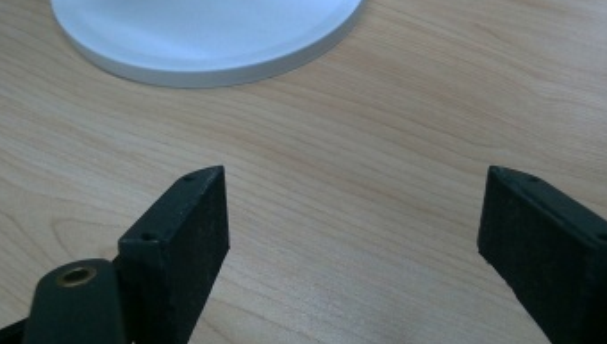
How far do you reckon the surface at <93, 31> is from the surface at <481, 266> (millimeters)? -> Around 242 mm.
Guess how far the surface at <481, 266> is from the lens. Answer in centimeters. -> Around 15.9 cm.
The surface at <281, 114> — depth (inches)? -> Around 8.1 in.
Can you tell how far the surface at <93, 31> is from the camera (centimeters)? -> Around 22.9 cm.
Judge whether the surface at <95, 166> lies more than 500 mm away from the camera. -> No.
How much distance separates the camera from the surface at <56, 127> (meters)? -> Around 0.203 m.
